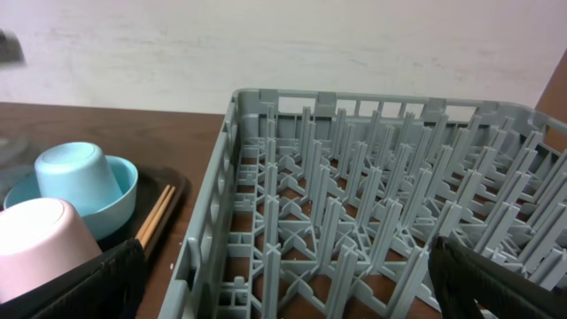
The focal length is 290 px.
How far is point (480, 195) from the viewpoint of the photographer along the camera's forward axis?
0.41 m

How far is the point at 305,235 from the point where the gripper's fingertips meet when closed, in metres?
0.22

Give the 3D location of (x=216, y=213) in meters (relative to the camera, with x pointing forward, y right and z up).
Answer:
(0.244, -0.055, -0.047)

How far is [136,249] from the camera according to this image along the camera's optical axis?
95mm

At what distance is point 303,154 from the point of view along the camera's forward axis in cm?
43.8

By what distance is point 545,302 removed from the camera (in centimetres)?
5.8

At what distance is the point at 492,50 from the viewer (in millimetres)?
532

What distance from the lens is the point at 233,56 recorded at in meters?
0.55

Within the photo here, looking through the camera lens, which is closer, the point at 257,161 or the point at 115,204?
the point at 115,204

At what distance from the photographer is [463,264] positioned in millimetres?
76

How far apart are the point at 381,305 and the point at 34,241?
266 millimetres

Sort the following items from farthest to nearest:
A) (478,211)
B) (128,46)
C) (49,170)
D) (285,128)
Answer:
1. (128,46)
2. (285,128)
3. (478,211)
4. (49,170)

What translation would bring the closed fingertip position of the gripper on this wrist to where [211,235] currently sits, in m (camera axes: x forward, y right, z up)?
(0.129, -0.054, -0.025)

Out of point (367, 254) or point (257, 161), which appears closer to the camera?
point (367, 254)

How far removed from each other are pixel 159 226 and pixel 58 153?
12.1 cm

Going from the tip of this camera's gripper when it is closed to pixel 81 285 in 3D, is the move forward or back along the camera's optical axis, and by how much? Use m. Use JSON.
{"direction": "back", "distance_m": 0.026}

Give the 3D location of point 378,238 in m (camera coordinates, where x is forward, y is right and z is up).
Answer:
(0.267, 0.091, -0.075)

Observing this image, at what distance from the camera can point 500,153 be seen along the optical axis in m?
0.48

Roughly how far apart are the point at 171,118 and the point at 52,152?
307 mm

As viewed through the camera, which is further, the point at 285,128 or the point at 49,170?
the point at 285,128

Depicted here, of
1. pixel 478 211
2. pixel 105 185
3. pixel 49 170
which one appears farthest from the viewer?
pixel 478 211

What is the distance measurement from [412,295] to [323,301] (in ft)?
0.24

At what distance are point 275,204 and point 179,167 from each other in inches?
9.32

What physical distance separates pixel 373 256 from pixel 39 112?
663mm

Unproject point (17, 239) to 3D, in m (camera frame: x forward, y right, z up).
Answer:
(0.194, -0.179, -0.055)

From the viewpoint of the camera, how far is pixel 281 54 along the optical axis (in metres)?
0.55

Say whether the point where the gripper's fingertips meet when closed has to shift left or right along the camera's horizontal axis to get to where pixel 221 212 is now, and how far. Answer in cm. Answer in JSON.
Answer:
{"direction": "left", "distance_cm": 5.5}
